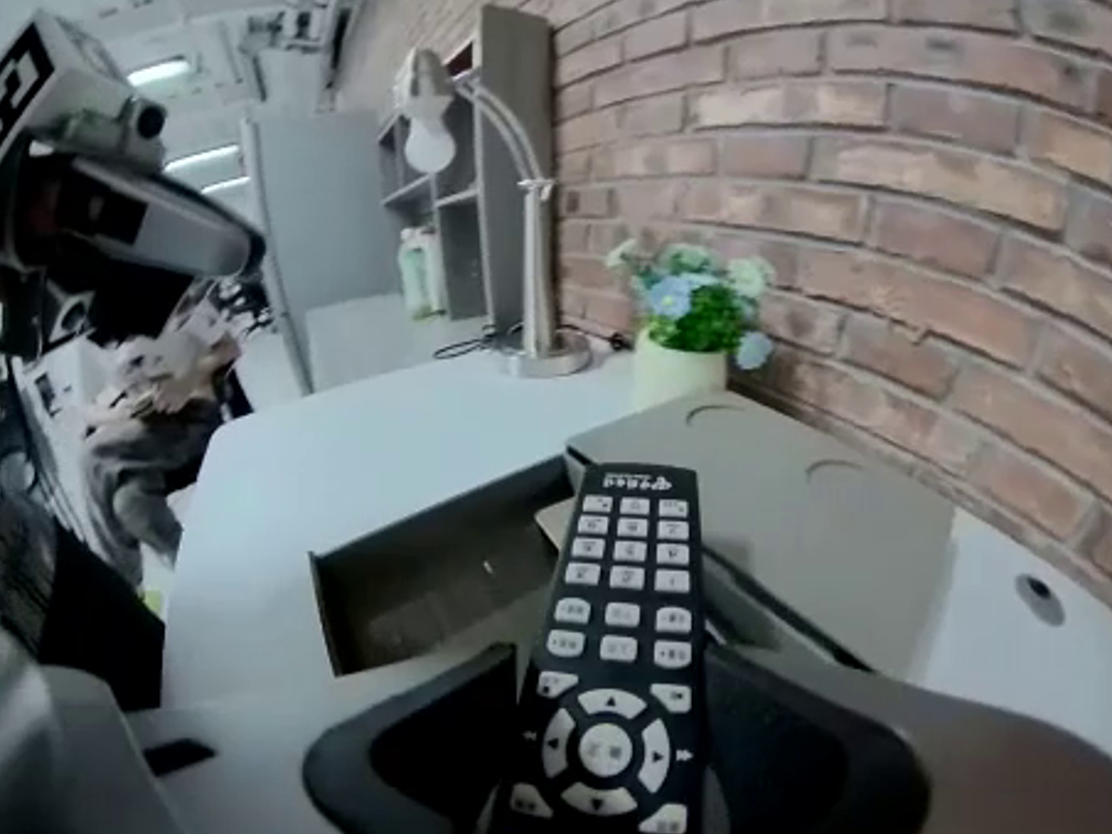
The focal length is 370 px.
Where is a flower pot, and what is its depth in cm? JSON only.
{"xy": [665, 375], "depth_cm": 37.6}
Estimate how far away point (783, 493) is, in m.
0.228
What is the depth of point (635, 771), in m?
0.076
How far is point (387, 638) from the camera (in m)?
0.179
